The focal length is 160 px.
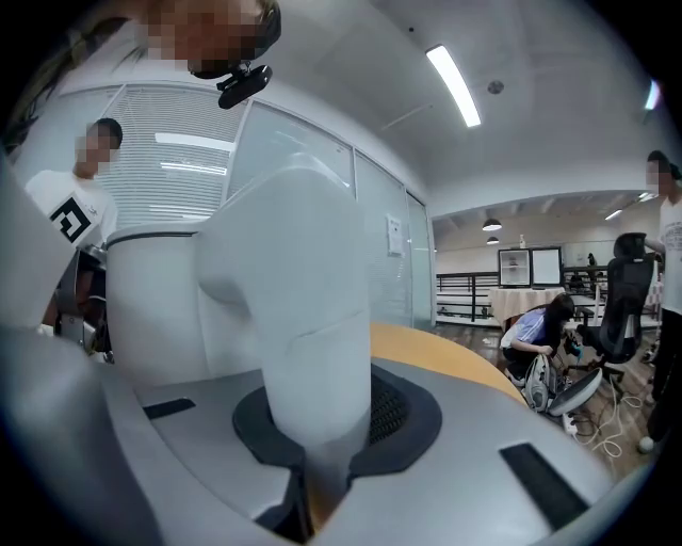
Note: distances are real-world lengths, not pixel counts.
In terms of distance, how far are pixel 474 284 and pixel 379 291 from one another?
207.1 cm

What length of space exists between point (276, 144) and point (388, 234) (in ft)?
4.619

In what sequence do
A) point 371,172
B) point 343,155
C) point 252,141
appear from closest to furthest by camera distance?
point 252,141 → point 343,155 → point 371,172

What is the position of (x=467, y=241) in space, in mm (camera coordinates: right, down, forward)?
(3354, -833, 3644)

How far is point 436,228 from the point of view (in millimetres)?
4254

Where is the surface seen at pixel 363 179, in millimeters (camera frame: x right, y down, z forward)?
(230, -984, 1558)

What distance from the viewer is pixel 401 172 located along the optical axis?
216.5 cm

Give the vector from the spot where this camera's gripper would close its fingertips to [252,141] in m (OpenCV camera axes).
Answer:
(-0.608, -0.948, 0.723)

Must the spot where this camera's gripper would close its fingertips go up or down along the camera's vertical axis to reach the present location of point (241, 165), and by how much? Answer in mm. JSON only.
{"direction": "up", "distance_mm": 723}

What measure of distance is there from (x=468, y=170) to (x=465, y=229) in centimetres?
192.9

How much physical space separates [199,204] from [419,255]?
265.3 cm

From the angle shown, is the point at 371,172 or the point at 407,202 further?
the point at 407,202

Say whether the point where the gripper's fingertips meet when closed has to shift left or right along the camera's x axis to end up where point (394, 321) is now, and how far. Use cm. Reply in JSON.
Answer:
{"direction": "right", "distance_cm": 63.9}

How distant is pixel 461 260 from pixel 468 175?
2437mm

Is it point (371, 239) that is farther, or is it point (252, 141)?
point (371, 239)

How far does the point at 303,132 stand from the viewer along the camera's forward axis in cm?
109.1

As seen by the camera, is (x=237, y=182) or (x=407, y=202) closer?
(x=237, y=182)

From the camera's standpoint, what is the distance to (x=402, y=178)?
85.27 inches

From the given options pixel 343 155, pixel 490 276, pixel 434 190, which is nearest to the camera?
pixel 343 155

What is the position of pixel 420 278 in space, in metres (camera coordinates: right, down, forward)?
(1.242, 0.100, 2.407)

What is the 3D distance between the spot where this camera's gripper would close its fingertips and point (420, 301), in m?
2.637

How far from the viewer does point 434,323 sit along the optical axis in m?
2.740

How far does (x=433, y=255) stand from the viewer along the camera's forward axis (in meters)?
2.785

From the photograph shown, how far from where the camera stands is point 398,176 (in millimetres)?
2055

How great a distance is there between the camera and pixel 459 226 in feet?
12.440

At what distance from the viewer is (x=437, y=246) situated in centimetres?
425.7

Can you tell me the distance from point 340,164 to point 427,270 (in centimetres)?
224.1
